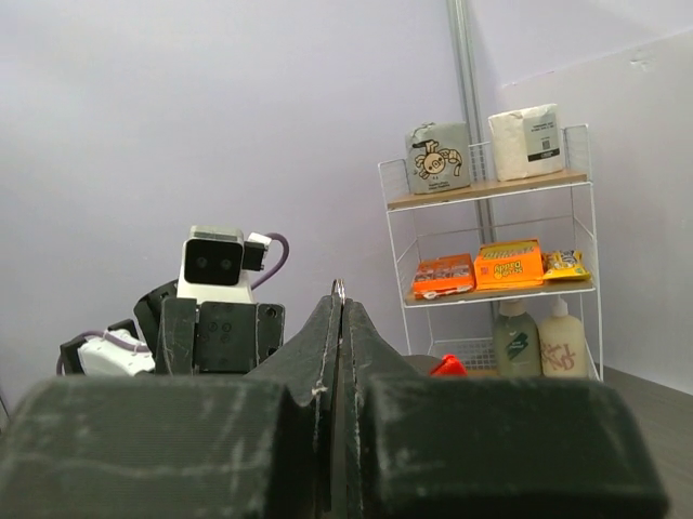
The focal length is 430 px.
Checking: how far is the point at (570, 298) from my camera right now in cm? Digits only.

81.4

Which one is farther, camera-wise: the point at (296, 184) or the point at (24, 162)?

point at (296, 184)

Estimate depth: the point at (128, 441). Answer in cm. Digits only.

3.1

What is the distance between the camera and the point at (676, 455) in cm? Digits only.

59.6

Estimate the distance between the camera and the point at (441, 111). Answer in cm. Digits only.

95.0

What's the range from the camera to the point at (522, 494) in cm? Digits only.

2.9

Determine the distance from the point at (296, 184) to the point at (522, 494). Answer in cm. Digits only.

81.7

